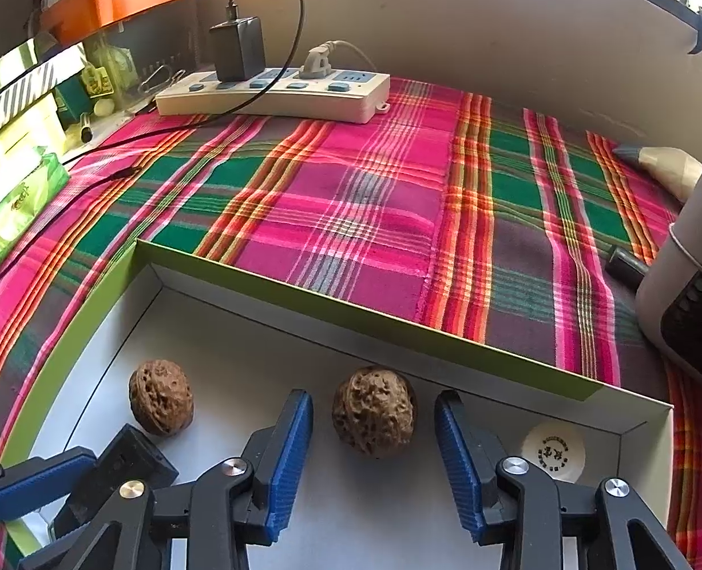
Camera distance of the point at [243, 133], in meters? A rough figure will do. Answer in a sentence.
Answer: Its depth is about 0.28 m.
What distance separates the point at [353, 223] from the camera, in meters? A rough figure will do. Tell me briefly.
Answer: 0.20 m or so.
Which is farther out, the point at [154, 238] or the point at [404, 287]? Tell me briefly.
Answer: The point at [154, 238], by depth.
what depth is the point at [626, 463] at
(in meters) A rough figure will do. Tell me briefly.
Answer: 0.10 m.
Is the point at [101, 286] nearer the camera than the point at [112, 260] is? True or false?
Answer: true
